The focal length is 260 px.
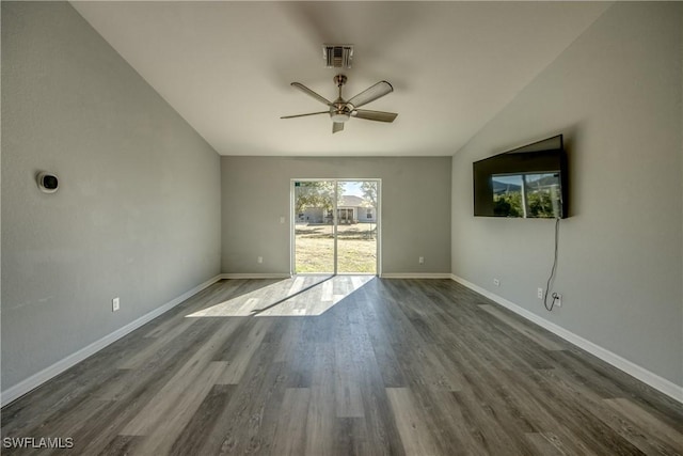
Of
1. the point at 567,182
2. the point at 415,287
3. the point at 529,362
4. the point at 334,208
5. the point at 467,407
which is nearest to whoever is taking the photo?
the point at 467,407

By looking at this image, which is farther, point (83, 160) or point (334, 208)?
point (334, 208)

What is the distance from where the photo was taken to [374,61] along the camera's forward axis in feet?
9.07

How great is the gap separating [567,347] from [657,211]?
1375mm

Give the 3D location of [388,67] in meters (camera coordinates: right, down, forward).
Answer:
(0.52, -1.75, 2.87)

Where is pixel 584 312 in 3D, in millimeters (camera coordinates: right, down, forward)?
(2290, 795, 2477)

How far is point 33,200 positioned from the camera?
1911mm

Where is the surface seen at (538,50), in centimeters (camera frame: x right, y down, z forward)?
(199, -179, 265)

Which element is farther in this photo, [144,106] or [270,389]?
[144,106]

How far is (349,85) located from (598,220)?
2.84 meters

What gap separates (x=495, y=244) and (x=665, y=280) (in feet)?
6.51

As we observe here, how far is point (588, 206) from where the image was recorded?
2.45 meters

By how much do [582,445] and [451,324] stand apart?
1608 mm

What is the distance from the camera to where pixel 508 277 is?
11.7ft

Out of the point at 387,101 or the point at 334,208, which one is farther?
the point at 334,208

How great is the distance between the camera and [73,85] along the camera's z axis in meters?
2.21

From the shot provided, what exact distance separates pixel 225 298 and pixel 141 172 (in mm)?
2025

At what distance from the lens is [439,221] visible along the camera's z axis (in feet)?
17.4

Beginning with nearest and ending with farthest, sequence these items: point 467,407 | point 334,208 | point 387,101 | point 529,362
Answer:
point 467,407, point 529,362, point 387,101, point 334,208

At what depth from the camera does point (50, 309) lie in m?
2.03

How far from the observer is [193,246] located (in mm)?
4191

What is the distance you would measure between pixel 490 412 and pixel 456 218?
3.92 m

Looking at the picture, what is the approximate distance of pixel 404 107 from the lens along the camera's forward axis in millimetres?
3596
